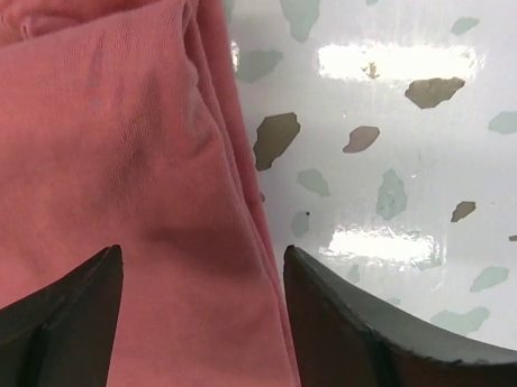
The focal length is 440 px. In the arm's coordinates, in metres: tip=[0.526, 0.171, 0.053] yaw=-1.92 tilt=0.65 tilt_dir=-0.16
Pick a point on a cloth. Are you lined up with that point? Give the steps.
Cloth: pixel (41, 116)
Going straight down, the gripper lands at: (205, 246)
Gap right in the image: about -0.052 m
Gap up in the image: about 0.046 m
Image right, in the arm's axes = (cos(yaw), sin(yaw)) = (cos(-1.92), sin(-1.92)) = (-0.342, -0.940)
Image up, in the arm's axes = (-sin(yaw), cos(yaw)) = (0.940, -0.342)
Move = gap right * image right + gap up * image up = -0.052 * (-0.342, -0.940) + 0.046 * (0.940, -0.342) = (0.061, 0.033) m
Target = tip + move = (0.526, 0.171) + (0.061, 0.033) = (0.587, 0.204) m
Distance to move = sqrt(0.061^2 + 0.033^2) = 0.069 m
Lined up (within 0.02 m)? 0.069 >= 0.02, so no
